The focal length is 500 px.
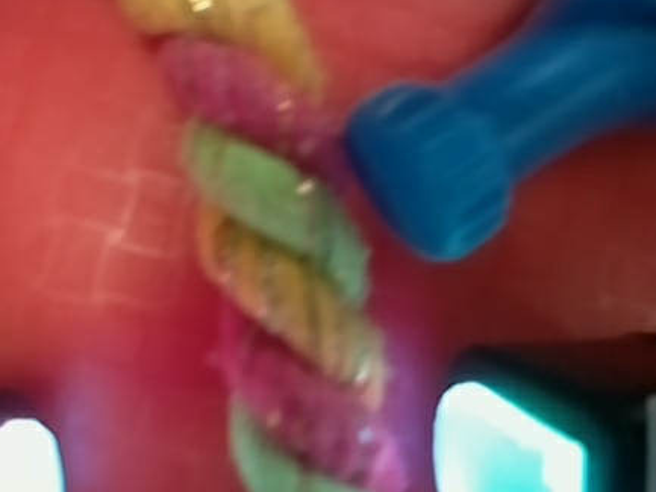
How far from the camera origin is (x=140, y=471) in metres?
0.063

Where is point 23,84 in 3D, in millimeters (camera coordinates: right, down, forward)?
(-40, -21, 59)

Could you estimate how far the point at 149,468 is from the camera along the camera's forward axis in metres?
0.064

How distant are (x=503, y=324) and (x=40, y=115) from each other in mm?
69

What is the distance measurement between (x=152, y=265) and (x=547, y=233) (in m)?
0.055

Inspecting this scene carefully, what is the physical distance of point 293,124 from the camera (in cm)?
5.5

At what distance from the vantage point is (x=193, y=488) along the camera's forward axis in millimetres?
65

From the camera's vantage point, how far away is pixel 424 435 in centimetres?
7.1

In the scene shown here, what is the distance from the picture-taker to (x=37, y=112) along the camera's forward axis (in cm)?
6.0

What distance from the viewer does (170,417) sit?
0.064 metres

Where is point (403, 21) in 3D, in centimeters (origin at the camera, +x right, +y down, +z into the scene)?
(1.1, -3.1, 6.8)

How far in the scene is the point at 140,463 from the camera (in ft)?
0.208

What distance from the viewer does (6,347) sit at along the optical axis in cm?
5.9

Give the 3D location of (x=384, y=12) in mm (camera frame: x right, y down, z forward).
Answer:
(8, -32, 68)

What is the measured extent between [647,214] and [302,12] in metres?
0.059

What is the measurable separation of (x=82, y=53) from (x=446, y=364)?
65mm

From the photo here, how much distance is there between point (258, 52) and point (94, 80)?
2.3cm
